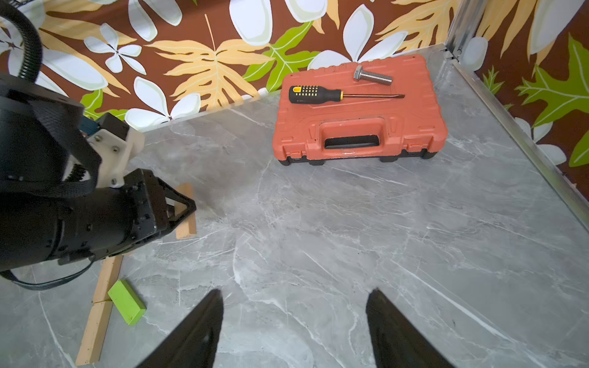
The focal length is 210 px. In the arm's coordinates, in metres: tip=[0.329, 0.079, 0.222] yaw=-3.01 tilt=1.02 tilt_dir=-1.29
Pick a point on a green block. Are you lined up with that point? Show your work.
Green block: at (126, 301)
Spot straight below the gripper: (331, 312)
Error right in the picture ≈ -0.320 m
Error up in the picture ≈ 0.010 m
Picture right, in the arm's axes = (cos(yaw), sin(yaw)) = (cos(-3.01), sin(-3.01)) = (-0.991, -0.131)
Picture up, in the arm's axes = (-sin(yaw), cos(yaw)) = (0.131, -0.991)
Move = error right × picture right + error up × picture up = -0.320 × (-0.991, -0.131) + 0.010 × (0.131, -0.991) = (0.318, 0.032) m
New position = tip + move = (0.329, 0.079) + (0.318, 0.032) = (0.647, 0.111) m
Length of the move = √(0.318² + 0.032²) = 0.320 m
Lined up (within 0.02 m)? 0.320 ≥ 0.02, so no
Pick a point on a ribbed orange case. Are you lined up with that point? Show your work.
Ribbed orange case: at (356, 128)
Spot straight below the gripper: (331, 312)
Error right in the picture ≈ 0.065 m
Error up in the picture ≈ 0.244 m
Picture right, in the arm's axes = (cos(yaw), sin(yaw)) = (cos(-3.01), sin(-3.01)) = (-0.991, -0.131)
Picture up, in the arm's axes = (-sin(yaw), cos(yaw)) = (0.131, -0.991)
Move = error right × picture right + error up × picture up = 0.065 × (-0.991, -0.131) + 0.244 × (0.131, -0.991) = (-0.032, -0.250) m
New position = tip + move = (0.329, 0.079) + (-0.032, -0.250) = (0.297, -0.171) m
Length of the move = √((-0.032)² + (-0.250)²) = 0.252 m
Lined up (within 0.02 m)? 0.252 ≥ 0.02, so no
